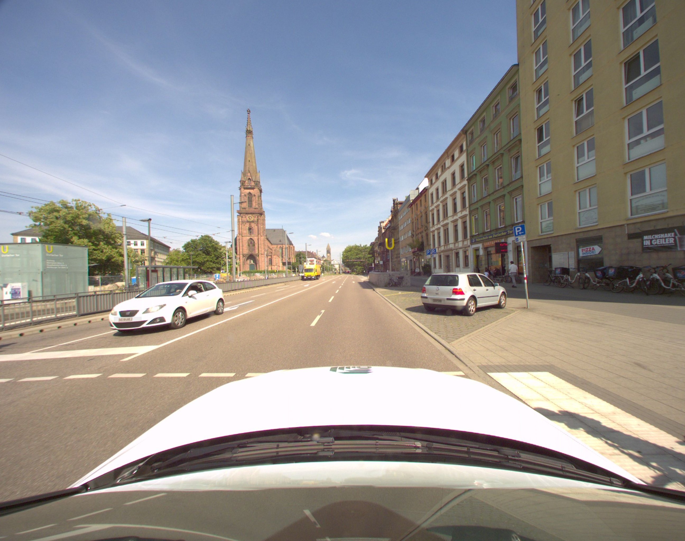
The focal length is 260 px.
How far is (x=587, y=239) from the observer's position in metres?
14.8

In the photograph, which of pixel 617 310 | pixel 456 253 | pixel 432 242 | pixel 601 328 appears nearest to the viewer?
pixel 601 328

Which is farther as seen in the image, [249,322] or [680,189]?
[680,189]

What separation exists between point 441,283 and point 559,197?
13.5 m

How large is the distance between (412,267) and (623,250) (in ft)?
140

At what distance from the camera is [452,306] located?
8.30 m

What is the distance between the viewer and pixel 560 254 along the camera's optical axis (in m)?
16.6

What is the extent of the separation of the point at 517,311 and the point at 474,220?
22.2 meters

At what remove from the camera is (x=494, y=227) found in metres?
24.2

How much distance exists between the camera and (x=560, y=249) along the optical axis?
16.7m

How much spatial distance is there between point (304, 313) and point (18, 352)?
6.85 meters

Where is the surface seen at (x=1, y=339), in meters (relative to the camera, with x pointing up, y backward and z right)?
(-2.02, -7.40, -9.98)

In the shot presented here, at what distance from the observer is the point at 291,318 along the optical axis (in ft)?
27.8

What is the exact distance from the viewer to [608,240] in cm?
1356

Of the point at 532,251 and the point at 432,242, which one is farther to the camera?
the point at 432,242

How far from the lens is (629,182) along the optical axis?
12502mm

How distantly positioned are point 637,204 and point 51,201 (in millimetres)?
95110

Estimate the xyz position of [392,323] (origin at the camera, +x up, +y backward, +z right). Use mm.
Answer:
(-1540, -7255, 1282)

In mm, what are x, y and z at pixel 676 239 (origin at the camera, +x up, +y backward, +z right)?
(1229, -10706, 13755)

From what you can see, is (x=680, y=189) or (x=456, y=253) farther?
(x=456, y=253)

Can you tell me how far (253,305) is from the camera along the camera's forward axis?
12.4m

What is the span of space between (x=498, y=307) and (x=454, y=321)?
384cm

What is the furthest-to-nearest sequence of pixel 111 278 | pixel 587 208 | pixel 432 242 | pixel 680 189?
pixel 111 278
pixel 432 242
pixel 587 208
pixel 680 189
